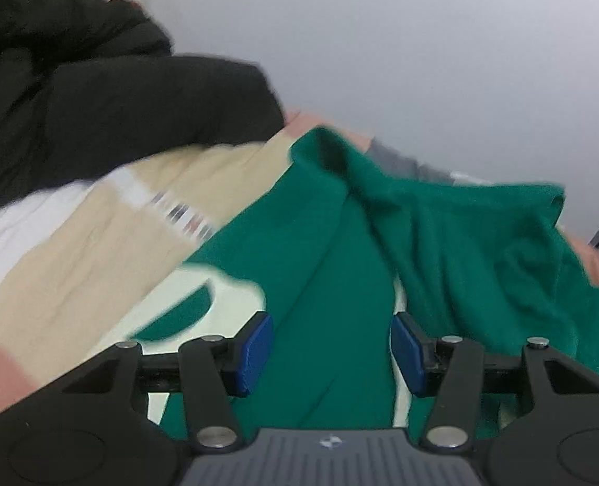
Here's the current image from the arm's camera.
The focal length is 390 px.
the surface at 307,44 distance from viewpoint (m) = 1.4
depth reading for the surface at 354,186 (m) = 0.4
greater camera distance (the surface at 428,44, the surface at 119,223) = surface at 428,44
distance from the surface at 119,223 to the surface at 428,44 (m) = 1.4
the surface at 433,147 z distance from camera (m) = 1.6
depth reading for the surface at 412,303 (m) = 0.3
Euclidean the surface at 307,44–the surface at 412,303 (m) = 1.4
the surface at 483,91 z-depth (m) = 1.4
